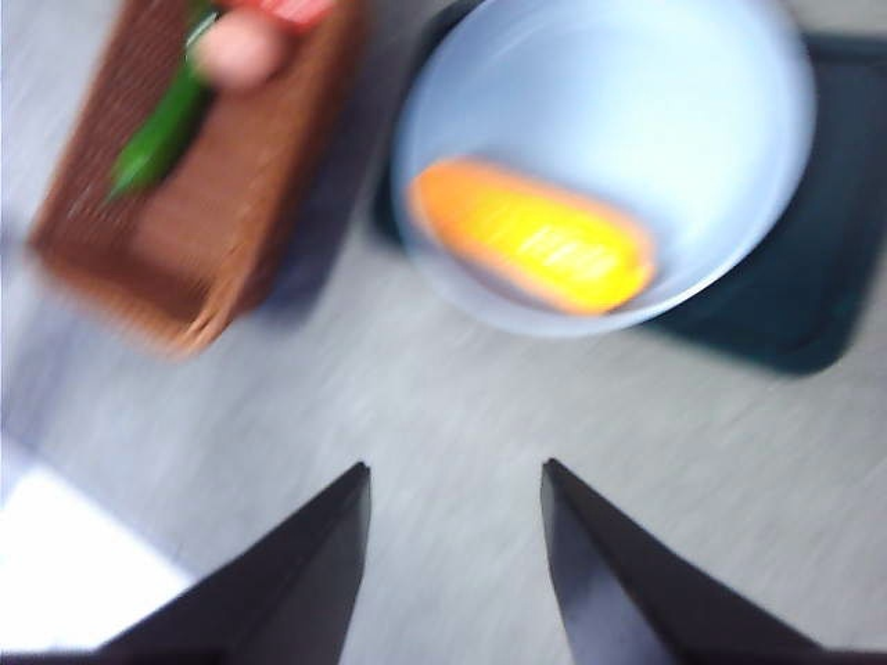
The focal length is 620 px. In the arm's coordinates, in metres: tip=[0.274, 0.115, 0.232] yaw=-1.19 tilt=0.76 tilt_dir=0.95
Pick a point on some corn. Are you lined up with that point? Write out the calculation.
Corn: pixel (534, 252)
Going straight down, the gripper lands at: (650, 487)
Offset right in the image ≈ -0.036 m
Offset up in the image ≈ 0.108 m
Image right, in the arm's axes = (cos(yaw), sin(yaw)) = (cos(-1.19), sin(-1.19)) = (0.372, -0.928)
Image up, in the arm's axes = (-sin(yaw), cos(yaw)) = (0.928, 0.372)
Move = offset right * image right + offset up * image up = -0.036 * (0.372, -0.928) + 0.108 * (0.928, 0.372) = (0.087, 0.074) m
Goal = tip + move = (0.274, 0.115) + (0.087, 0.074) = (0.361, 0.189) m
Distance to move = sqrt(0.087^2 + 0.074^2) = 0.114 m
Lined up (within 0.02 m)? 0.114 >= 0.02, so no
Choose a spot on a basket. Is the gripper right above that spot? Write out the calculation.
Basket: pixel (209, 194)
Going straight down, the gripper lands at: (650, 487)
Offset right in the image ≈ -0.289 m
Offset up in the image ≈ 0.203 m
Image right, in the arm's axes = (cos(yaw), sin(yaw)) = (cos(-1.19), sin(-1.19)) = (0.372, -0.928)
Image up, in the arm's axes = (-sin(yaw), cos(yaw)) = (0.928, 0.372)
Move = offset right * image right + offset up * image up = -0.289 * (0.372, -0.928) + 0.203 * (0.928, 0.372) = (0.081, 0.344) m
Goal = tip + move = (0.274, 0.115) + (0.081, 0.344) = (0.355, 0.459) m
Distance to move = sqrt(0.081^2 + 0.344^2) = 0.353 m
Lined up (within 0.02 m)? 0.353 >= 0.02, so no
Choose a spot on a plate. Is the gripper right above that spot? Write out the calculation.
Plate: pixel (610, 97)
Going straight down, the gripper lands at: (650, 487)
Offset right in the image ≈ -0.003 m
Offset up in the image ≈ 0.203 m
Image right, in the arm's axes = (cos(yaw), sin(yaw)) = (cos(-1.19), sin(-1.19)) = (0.372, -0.928)
Image up, in the arm's axes = (-sin(yaw), cos(yaw)) = (0.928, 0.372)
Move = offset right * image right + offset up * image up = -0.003 * (0.372, -0.928) + 0.203 * (0.928, 0.372) = (0.187, 0.078) m
Goal = tip + move = (0.274, 0.115) + (0.187, 0.078) = (0.461, 0.193) m
Distance to move = sqrt(0.187^2 + 0.078^2) = 0.203 m
Lined up (within 0.02 m)? 0.203 >= 0.02, so no
